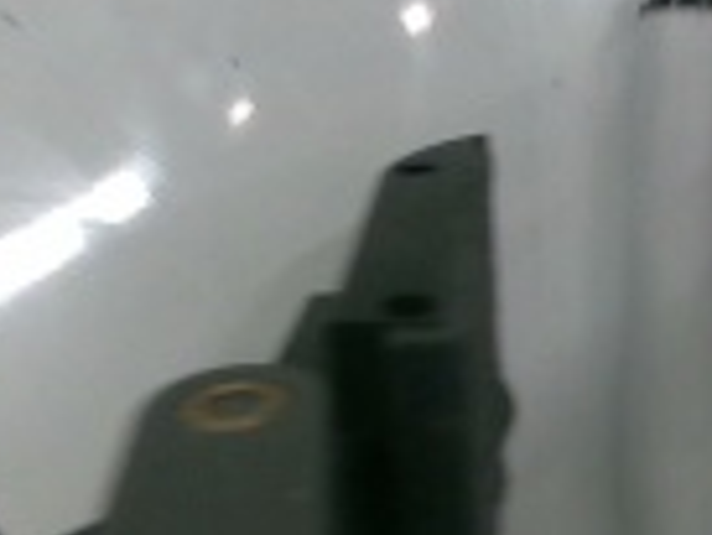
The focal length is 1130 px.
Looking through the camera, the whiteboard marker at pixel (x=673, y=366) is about 11.4 centimeters away.
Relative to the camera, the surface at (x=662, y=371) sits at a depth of 11.4 centimeters.
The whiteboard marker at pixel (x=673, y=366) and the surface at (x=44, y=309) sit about 6.2 centimeters from each other.
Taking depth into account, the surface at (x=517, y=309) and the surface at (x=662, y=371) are 1.7 centimeters apart.
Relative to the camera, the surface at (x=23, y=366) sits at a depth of 11.6 centimeters.
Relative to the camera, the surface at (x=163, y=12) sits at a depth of 11.7 centimeters.
